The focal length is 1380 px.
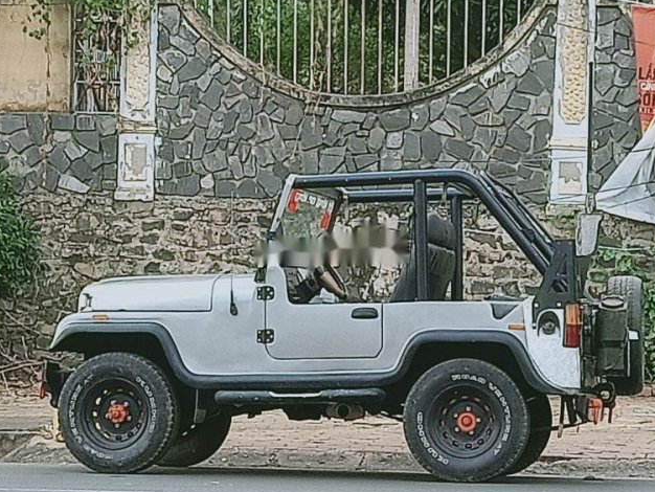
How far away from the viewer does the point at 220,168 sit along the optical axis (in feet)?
52.5

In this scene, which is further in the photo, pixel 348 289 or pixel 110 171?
pixel 110 171

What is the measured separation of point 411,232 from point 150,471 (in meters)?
2.65

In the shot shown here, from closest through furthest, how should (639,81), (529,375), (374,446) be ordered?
1. (529,375)
2. (374,446)
3. (639,81)

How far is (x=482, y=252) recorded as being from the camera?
50.9 feet

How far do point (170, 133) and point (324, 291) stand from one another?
679cm

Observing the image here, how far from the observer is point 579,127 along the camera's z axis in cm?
1552

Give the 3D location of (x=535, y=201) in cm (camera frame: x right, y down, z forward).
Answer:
(236, -51, 1563)

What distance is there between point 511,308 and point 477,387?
578 mm

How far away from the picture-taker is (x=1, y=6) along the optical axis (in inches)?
641

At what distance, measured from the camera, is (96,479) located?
30.9ft

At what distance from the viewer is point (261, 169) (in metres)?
16.0

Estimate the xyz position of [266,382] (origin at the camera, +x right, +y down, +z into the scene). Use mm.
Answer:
(-421, 938, 9453)

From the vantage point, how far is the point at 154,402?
9510 mm

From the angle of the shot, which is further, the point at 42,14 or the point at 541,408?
the point at 42,14

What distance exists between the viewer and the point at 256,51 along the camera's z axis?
16.2 metres

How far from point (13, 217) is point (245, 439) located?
5192 mm

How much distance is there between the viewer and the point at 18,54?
16244mm

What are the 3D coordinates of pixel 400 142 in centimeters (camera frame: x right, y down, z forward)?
(83, -118, 1579)

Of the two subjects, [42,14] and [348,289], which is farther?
[42,14]

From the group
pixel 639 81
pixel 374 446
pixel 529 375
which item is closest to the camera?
pixel 529 375

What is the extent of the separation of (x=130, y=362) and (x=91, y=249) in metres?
6.73

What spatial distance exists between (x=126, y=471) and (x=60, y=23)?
26.3ft
